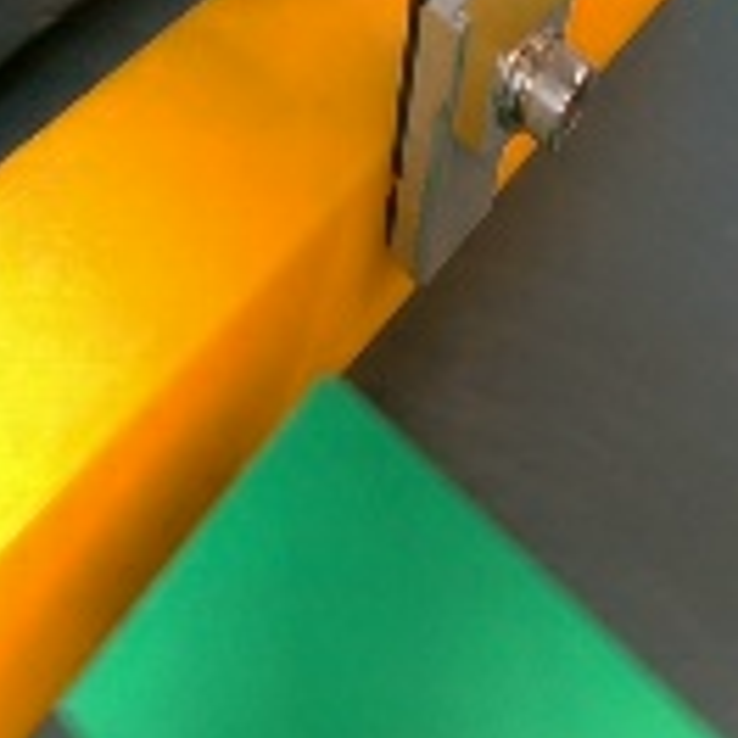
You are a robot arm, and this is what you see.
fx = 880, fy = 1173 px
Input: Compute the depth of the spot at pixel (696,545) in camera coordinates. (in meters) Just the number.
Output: 0.144
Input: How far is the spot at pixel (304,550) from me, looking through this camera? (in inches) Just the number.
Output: 4.1
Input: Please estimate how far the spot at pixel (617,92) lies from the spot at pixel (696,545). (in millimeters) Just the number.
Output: 79
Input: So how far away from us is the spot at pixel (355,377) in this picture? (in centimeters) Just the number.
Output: 15.2
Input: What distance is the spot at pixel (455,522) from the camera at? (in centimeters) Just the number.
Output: 10.8
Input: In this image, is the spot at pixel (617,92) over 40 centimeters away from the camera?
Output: No.
